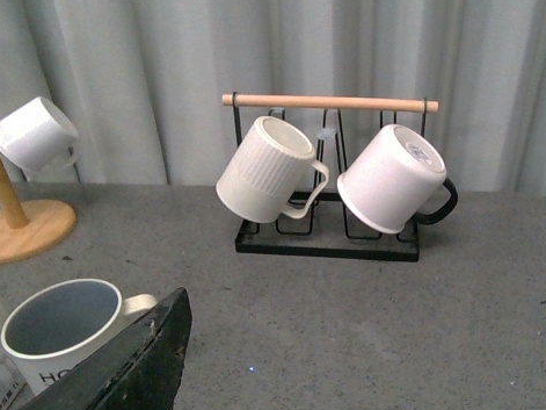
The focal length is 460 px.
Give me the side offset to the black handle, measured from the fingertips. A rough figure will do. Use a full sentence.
The left/right gap between the gripper fingers and the black handle measures 4 in to the right.
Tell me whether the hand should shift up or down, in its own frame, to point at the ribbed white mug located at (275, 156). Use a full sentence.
In gripper coordinates, pointing straight at the ribbed white mug located at (275, 156) requires the gripper to move down.
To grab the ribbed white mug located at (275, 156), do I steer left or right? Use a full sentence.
Compared with the jaws, the ribbed white mug located at (275, 156) is off to the left.
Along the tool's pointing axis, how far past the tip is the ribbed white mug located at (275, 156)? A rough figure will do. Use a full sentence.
The approach-axis offset between the TCP and the ribbed white mug located at (275, 156) is 14 in.
